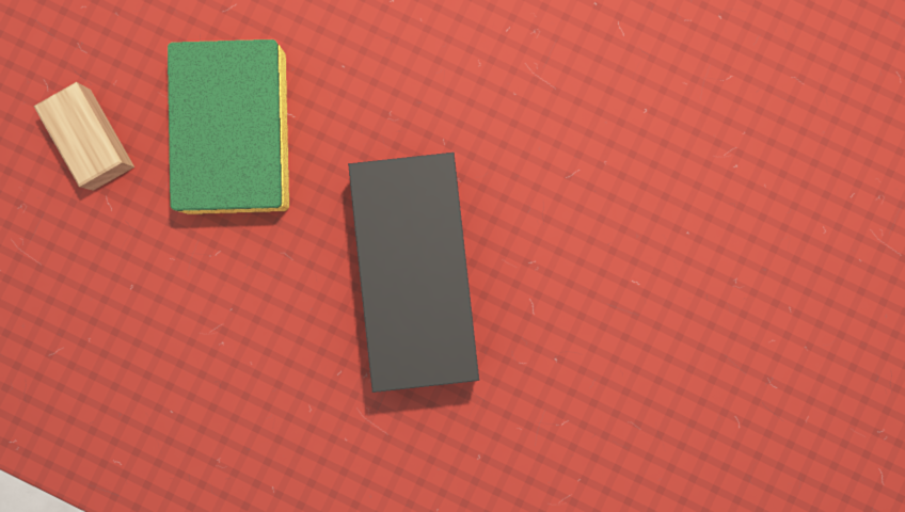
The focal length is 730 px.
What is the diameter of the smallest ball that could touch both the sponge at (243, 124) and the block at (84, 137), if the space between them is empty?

1.3 in

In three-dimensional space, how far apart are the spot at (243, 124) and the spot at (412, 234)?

5.3 in

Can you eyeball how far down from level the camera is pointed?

88 deg

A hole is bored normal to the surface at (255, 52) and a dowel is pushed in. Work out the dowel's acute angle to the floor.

90 deg

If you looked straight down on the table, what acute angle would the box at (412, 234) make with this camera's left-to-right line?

84 deg

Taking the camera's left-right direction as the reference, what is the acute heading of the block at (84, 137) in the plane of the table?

60 deg

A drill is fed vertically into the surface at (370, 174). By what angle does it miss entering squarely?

0 deg

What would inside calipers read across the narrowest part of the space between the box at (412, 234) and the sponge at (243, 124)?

1.8 in

